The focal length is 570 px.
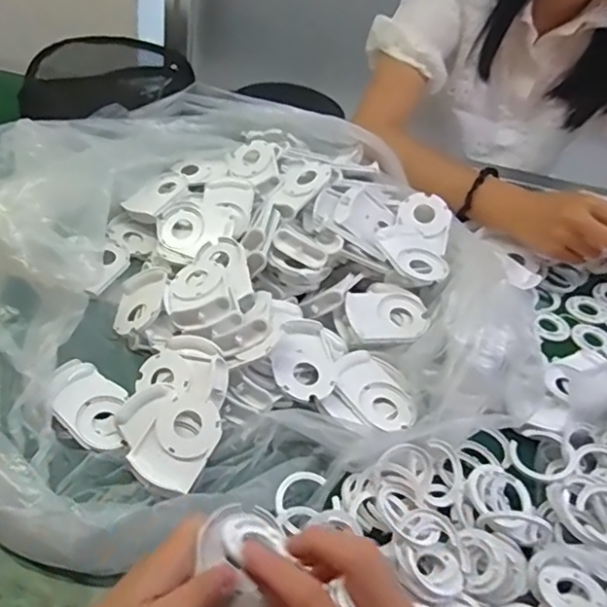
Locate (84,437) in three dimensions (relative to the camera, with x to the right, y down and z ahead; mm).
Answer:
(-186, 114, 456)

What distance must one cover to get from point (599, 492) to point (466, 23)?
659mm

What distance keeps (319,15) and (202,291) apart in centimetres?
130.0

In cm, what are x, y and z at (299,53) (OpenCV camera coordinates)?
(-2.7, -69.2, 164.9)

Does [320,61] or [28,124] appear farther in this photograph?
[320,61]

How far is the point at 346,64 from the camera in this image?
5.482 feet

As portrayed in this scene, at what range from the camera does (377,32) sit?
868mm

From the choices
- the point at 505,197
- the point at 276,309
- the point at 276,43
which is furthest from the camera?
the point at 276,43

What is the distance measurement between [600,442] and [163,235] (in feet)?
1.524

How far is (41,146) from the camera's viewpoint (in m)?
0.640

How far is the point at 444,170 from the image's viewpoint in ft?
3.290

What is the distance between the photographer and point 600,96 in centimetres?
92.4

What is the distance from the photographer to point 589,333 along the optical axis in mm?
693

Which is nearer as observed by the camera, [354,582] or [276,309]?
[354,582]

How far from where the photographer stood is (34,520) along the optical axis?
0.368 meters

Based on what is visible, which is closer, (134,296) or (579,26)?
(134,296)

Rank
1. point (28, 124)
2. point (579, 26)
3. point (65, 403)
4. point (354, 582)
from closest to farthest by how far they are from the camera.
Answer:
point (354, 582), point (65, 403), point (28, 124), point (579, 26)

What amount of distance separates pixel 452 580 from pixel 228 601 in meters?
0.186

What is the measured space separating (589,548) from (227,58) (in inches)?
60.12

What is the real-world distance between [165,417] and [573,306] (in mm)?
500

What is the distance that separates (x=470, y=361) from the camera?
52.2 centimetres

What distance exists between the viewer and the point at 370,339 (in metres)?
0.578

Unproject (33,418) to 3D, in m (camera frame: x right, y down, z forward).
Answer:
(-0.226, 0.097, 0.444)
